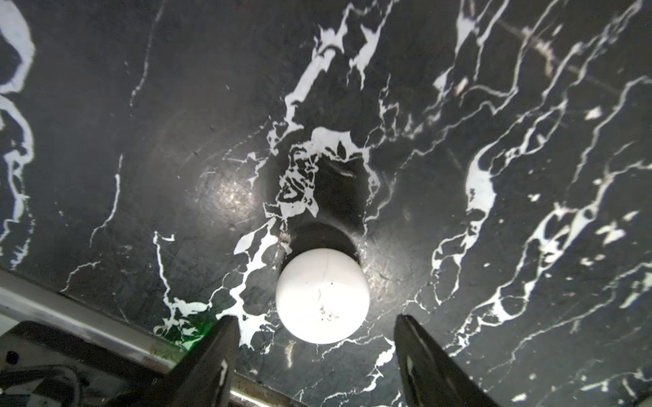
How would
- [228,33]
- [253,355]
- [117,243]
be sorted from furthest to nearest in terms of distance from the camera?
[253,355] → [117,243] → [228,33]

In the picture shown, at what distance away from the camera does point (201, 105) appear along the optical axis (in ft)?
0.341

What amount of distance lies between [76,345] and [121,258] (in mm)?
69

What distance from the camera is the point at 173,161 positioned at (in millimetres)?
111

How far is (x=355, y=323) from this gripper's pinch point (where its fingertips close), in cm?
2.7

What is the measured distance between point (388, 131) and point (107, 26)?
0.418 feet

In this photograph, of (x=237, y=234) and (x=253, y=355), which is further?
(x=253, y=355)

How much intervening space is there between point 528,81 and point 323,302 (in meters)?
0.135

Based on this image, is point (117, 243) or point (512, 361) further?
point (512, 361)

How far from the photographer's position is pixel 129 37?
96 mm

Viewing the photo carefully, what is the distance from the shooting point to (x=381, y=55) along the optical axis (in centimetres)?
9.9

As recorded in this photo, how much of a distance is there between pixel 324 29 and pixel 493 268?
0.149m

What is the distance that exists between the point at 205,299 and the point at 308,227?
0.075 m

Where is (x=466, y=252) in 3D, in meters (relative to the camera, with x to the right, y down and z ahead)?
(0.083, 0.028, 0.129)

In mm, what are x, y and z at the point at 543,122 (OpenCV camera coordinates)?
(108, -35, 109)

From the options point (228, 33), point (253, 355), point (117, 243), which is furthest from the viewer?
point (253, 355)

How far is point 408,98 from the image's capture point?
4.12 inches

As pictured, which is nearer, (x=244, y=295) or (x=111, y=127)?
(x=111, y=127)

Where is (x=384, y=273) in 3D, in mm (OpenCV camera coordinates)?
(38, 40, 132)

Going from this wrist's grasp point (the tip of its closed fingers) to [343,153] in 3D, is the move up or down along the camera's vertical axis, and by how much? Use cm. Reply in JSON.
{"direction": "up", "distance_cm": 7.2}

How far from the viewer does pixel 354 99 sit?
0.104 metres

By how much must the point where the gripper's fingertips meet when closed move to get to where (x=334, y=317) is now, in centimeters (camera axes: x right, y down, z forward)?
(0.7, 0.4, 1.6)

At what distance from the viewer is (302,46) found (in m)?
0.098

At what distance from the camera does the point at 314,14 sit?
0.310ft

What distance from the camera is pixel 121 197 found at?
0.116 meters

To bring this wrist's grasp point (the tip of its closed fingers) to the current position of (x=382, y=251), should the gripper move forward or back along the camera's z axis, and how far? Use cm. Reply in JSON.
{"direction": "forward", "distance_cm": 3.3}

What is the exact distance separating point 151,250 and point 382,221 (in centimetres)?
12.7
